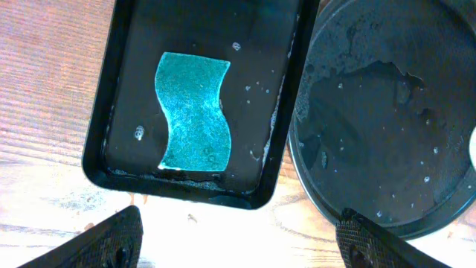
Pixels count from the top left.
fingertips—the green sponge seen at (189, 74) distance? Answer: 0.198 metres
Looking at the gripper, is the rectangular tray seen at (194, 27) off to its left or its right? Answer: left
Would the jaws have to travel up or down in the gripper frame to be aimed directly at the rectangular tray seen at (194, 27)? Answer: up
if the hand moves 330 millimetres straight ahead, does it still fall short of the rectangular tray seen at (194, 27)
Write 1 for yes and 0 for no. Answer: 0
